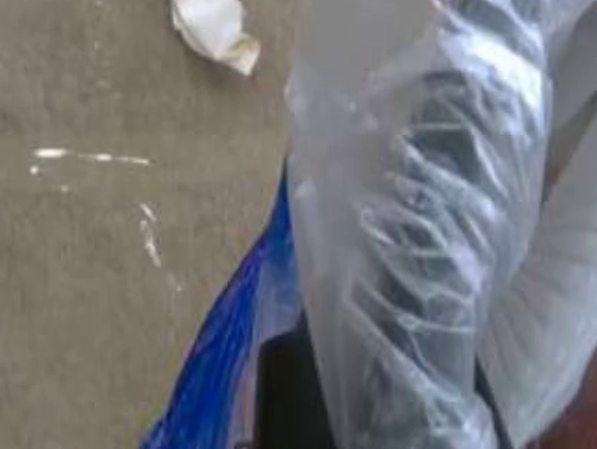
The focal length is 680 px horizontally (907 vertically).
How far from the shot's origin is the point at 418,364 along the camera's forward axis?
9.8 cm

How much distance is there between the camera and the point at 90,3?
608 millimetres

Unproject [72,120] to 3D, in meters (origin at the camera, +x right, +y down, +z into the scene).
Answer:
(-0.178, -0.061, 0.545)

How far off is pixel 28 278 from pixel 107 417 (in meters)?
0.093

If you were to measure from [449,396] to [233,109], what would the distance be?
545 millimetres

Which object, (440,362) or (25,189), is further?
(25,189)

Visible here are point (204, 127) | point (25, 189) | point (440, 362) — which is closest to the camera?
point (440, 362)

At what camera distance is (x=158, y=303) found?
50.5 cm

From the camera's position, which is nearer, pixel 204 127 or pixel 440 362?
pixel 440 362

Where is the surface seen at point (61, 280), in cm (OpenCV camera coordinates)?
(-16.7, 3.0, 48.0)

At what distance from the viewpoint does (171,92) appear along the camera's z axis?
0.602 m

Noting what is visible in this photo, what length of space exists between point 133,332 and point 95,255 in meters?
0.054

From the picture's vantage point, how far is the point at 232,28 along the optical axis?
0.628 metres

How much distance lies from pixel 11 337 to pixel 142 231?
4.67 inches

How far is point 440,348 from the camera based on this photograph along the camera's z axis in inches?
3.90

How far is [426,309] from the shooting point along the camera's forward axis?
10.0cm

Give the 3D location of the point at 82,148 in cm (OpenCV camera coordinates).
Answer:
(-16.8, -4.4, 53.7)

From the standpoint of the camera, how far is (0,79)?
0.533 m

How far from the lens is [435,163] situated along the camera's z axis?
104mm

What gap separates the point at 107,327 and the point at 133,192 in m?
0.095

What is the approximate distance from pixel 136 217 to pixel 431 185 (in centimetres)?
45.1

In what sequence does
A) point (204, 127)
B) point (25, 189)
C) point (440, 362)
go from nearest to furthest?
point (440, 362) → point (25, 189) → point (204, 127)
